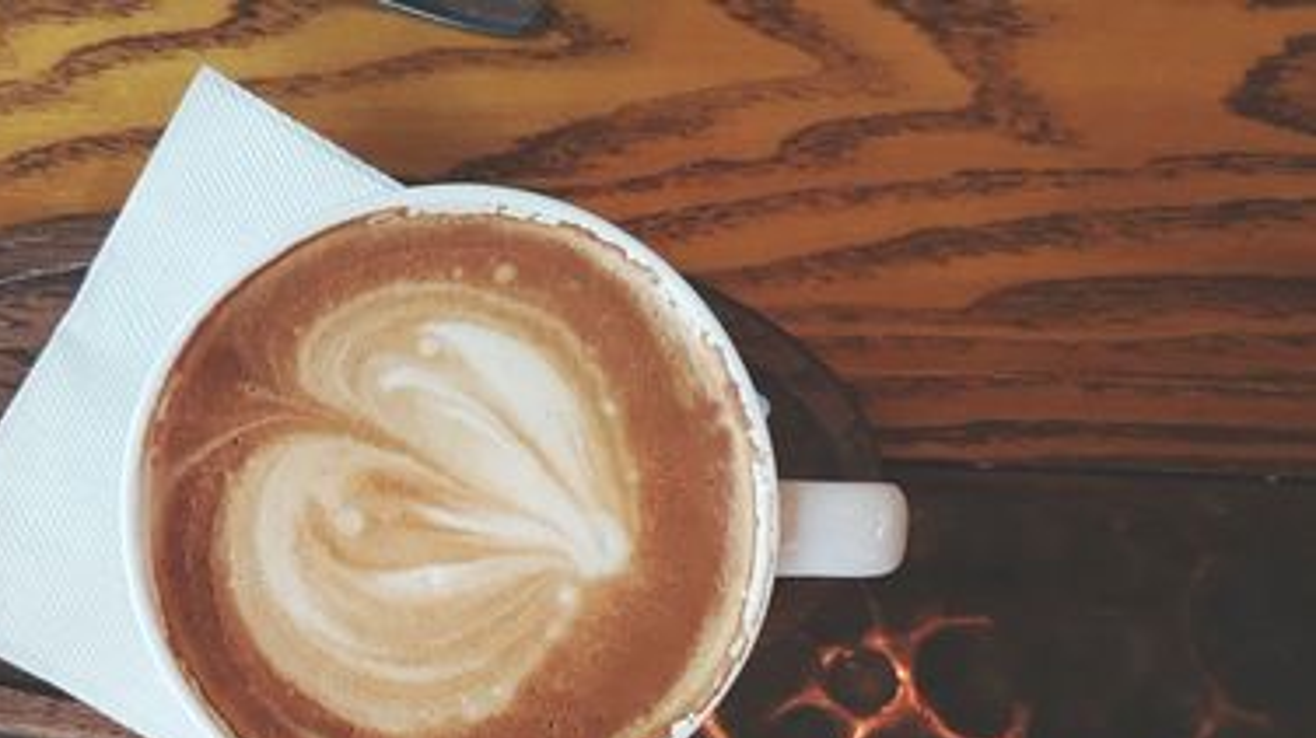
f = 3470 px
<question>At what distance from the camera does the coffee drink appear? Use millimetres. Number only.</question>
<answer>589</answer>
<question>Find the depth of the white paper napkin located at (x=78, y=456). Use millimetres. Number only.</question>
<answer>617</answer>
